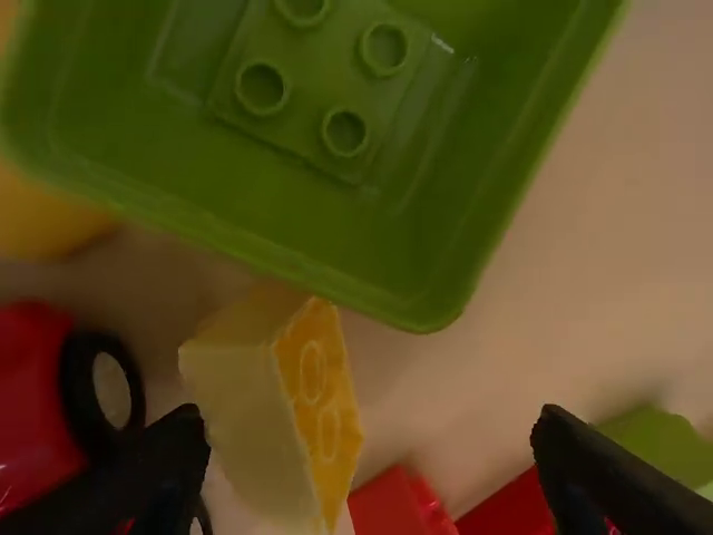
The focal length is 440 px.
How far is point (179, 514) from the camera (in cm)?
8.2
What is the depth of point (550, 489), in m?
0.087
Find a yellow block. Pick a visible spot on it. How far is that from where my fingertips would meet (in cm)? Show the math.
Where the fingertips would meet: pixel (368, 429), depth: about 9.5 cm
Yellow block: pixel (324, 389), depth: about 8.8 cm
Forward = object depth - fingertip depth = 8.8 - 9.5 = -0.7 cm
Right of the fingertips: about -0.9 cm
Down from the fingertips: about -1.1 cm
Distance = sqrt(forward^2 + right^2 + down^2) = sqrt((-0.7)^2 + (-0.9)^2 + (-1.1)^2) = 1.6 cm
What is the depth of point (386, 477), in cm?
13.2
